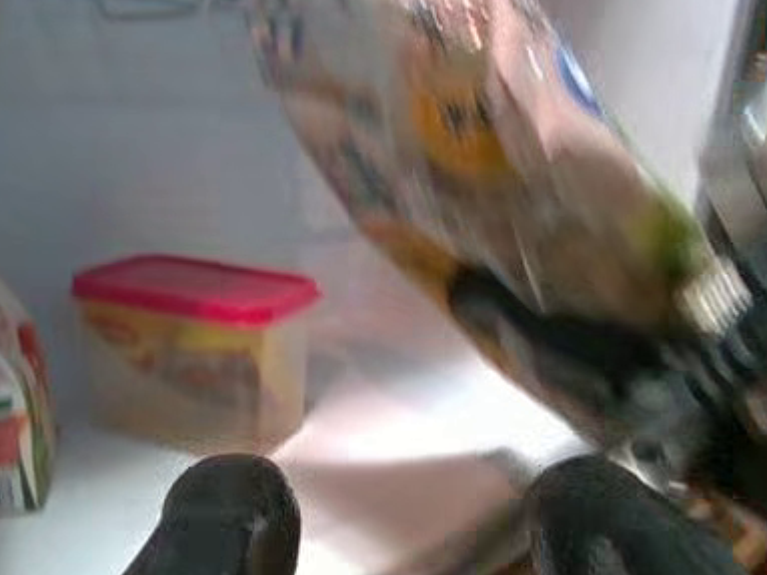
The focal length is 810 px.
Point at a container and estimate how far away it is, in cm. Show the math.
Location: (195, 341)
Edge pixels: (85, 340), (305, 370)
Size in the image = √((305 - 85)² + (370 - 340)²) = 222 px
Physical size ≈ 9.1 cm
Depth = focal length × physical size / size in the image = 810 × 9.1 / 222 = 33.2 cm
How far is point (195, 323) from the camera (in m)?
0.312
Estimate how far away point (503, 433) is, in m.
0.373
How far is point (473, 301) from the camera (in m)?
0.201
